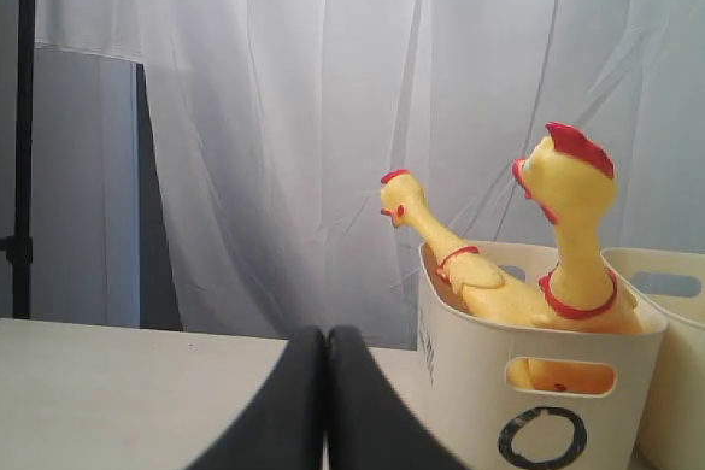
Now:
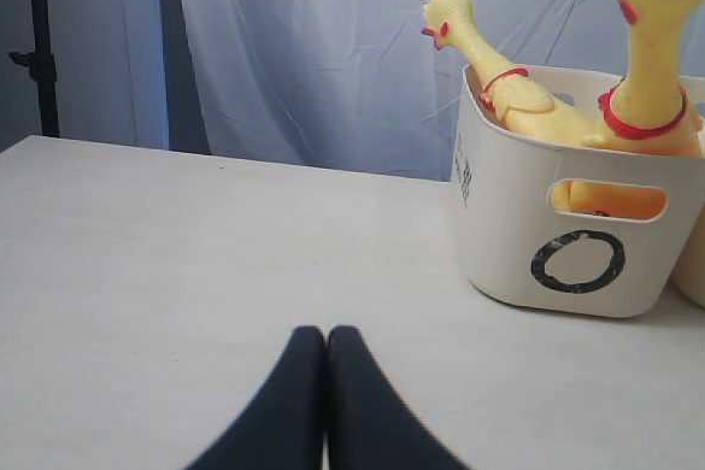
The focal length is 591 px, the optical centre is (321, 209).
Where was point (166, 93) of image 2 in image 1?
[141, 266]
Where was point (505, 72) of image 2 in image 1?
[457, 250]
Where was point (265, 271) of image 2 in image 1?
hidden
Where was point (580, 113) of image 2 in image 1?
[529, 288]
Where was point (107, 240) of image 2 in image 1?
[73, 432]
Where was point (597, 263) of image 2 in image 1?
[560, 439]
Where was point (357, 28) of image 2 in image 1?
[322, 206]
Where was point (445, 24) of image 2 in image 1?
[400, 206]
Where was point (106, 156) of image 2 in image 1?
[77, 337]
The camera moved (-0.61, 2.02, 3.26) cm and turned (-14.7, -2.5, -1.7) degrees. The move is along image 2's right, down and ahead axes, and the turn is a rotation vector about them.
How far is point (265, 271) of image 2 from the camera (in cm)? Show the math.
Match in image 1: hidden, so can't triangulate
Depth ≈ 50.5 cm
